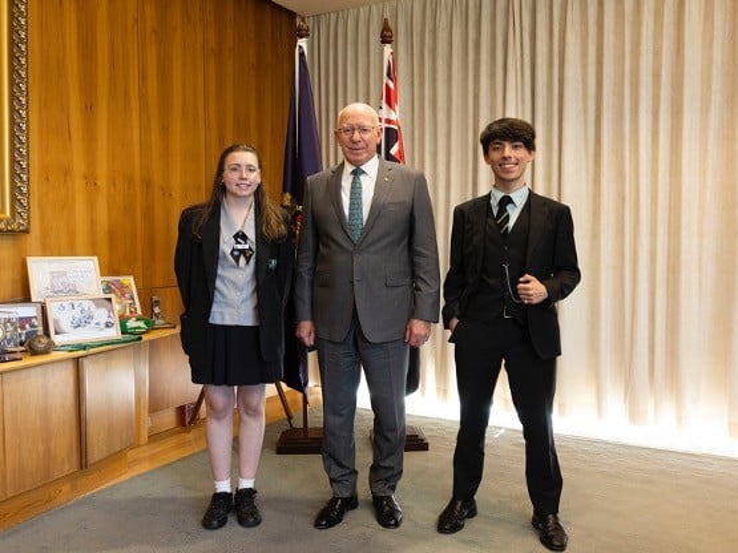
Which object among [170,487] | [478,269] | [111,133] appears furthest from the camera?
[111,133]

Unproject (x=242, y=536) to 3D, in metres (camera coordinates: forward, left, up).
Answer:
(2.38, 0.47, -0.98)

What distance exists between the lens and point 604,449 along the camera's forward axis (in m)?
3.45

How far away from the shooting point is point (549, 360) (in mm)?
2273

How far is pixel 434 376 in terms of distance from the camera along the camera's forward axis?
4.44 m

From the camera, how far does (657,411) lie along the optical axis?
371 centimetres

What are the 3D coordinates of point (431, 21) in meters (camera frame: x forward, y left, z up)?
(4.33, -0.42, 1.73)

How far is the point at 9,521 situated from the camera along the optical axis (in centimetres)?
253

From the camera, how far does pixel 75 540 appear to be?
237 cm

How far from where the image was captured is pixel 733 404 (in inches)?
138

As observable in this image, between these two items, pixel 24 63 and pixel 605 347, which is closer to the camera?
pixel 24 63

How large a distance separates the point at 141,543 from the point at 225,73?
3.00m

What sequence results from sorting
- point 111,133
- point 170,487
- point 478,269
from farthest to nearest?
point 111,133 > point 170,487 > point 478,269

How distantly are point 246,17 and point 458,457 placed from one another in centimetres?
339

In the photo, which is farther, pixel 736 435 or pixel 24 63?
pixel 736 435

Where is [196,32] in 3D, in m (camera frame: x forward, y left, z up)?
(3.98, 1.08, 1.53)

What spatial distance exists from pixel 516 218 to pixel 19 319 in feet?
7.16

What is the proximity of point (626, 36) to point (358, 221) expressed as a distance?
230 centimetres

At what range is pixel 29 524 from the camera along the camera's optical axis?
2.50 metres

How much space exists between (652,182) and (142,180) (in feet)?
9.61

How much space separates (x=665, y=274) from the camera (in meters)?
3.65

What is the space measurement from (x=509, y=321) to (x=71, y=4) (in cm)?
270

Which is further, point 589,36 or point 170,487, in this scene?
point 589,36
